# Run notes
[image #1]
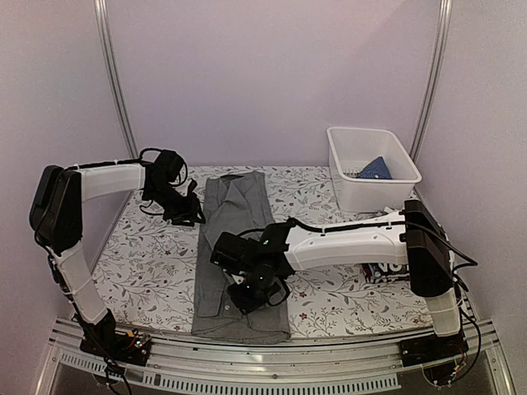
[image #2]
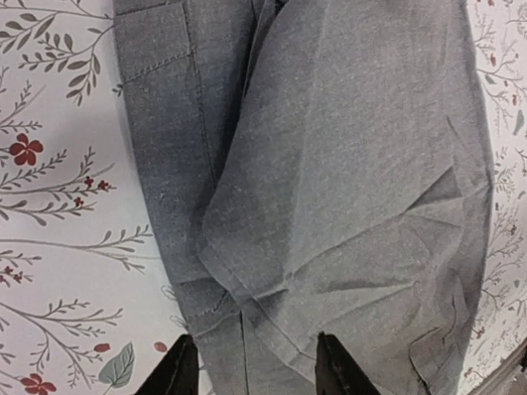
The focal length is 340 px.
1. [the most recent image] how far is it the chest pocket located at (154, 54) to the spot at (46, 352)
15.5 cm.
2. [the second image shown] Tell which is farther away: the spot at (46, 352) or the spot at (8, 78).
The spot at (46, 352).
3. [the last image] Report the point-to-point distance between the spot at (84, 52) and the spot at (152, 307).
12.2 cm.
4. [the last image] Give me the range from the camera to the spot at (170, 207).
14.4 cm.
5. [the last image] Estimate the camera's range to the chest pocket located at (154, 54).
13.0 cm.
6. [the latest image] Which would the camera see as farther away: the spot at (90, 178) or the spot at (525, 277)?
The spot at (525, 277).
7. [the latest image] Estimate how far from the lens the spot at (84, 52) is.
12.0 cm.
